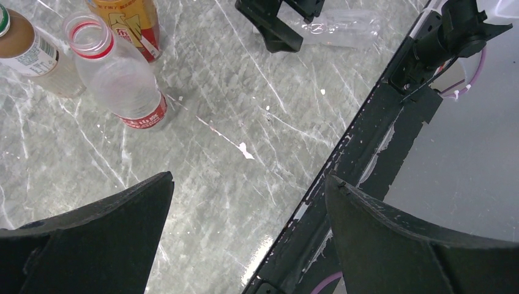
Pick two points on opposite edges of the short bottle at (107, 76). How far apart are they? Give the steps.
True size ≈ 5.8 cm
Opposite edges: (89, 90), (139, 53)
Size in pixels = √((139 − 89)² + (90 − 53)²) = 62 px
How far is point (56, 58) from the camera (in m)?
0.32
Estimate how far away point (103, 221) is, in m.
0.08
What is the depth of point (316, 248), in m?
0.42
